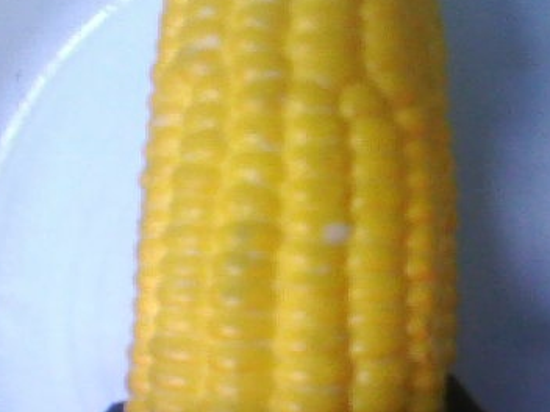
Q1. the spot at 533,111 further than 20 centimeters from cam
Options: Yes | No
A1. No

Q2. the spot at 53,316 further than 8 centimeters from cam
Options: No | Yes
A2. Yes

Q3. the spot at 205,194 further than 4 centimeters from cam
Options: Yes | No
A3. Yes

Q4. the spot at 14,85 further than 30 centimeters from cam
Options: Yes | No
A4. No

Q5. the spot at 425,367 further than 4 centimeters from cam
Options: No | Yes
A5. Yes

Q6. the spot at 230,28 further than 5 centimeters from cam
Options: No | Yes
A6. Yes

